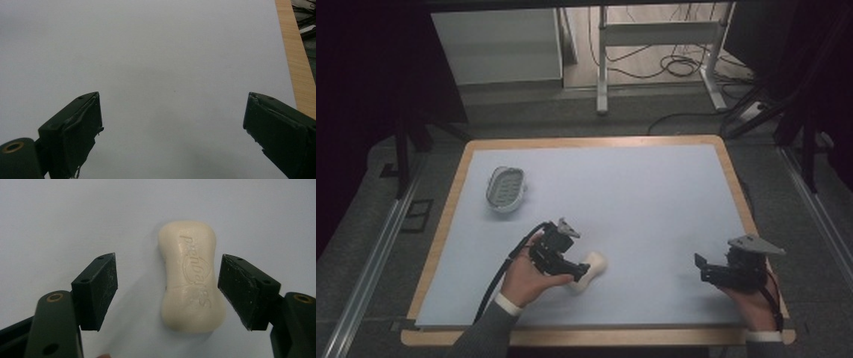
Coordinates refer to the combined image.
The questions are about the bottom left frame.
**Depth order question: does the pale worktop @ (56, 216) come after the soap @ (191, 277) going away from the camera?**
Yes.

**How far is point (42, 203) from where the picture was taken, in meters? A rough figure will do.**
About 0.16 m.

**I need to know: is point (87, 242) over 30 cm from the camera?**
No.

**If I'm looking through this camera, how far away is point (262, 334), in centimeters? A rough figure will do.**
About 15 cm.

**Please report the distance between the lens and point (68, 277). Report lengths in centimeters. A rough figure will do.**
About 15 cm.

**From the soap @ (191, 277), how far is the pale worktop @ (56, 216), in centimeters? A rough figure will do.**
About 14 cm.

